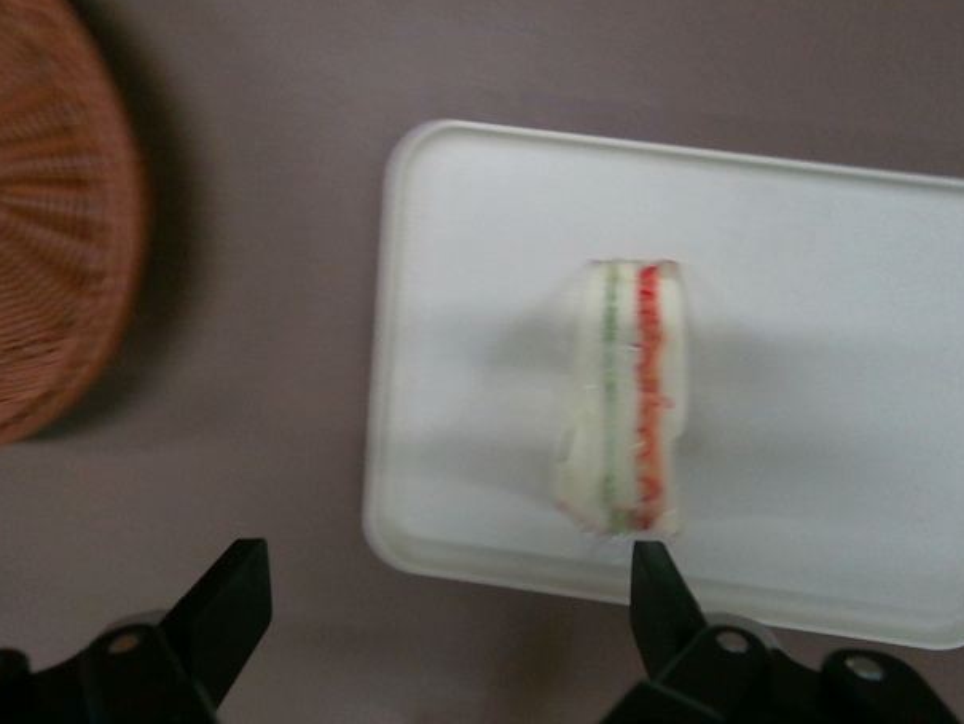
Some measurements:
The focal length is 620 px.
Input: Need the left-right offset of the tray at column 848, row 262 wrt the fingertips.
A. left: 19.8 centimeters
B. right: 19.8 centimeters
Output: B
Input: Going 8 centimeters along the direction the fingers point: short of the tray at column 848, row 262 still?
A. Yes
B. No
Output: A
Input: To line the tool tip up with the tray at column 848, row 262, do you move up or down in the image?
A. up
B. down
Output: A
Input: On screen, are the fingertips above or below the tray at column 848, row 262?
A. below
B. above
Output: A
